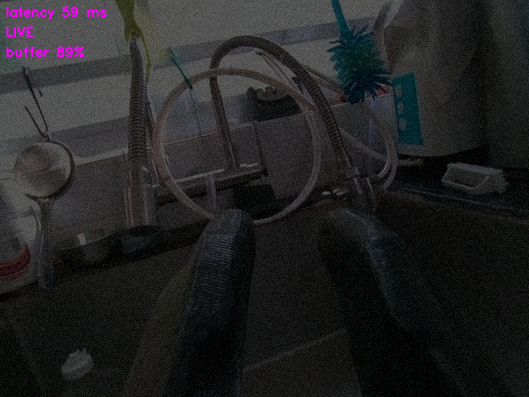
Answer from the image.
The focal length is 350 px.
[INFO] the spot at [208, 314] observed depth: 6 centimeters
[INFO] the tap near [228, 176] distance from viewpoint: 48 centimeters
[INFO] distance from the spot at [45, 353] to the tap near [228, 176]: 32 centimeters
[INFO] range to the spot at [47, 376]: 43 centimeters
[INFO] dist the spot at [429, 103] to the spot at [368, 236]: 45 centimeters
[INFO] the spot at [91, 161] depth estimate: 48 centimeters
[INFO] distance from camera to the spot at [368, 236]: 7 centimeters
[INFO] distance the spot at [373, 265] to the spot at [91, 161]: 50 centimeters
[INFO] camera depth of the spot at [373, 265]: 7 centimeters
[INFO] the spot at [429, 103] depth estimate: 46 centimeters
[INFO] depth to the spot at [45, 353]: 43 centimeters
